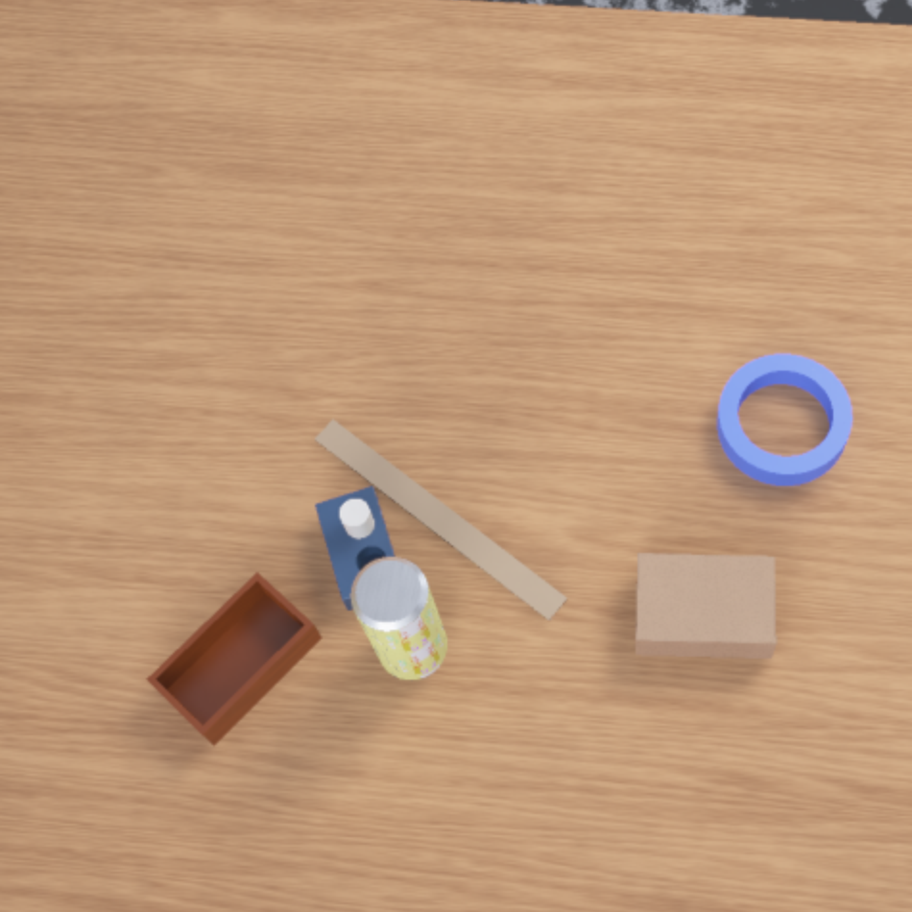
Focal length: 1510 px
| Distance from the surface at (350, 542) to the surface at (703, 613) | 27.6 cm |
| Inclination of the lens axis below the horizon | 65° |
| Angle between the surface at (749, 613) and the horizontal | 0° |
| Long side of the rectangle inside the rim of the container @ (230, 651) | 10.2 cm |
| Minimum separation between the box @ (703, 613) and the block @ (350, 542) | 17.9 cm |
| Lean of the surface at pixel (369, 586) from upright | 89° |
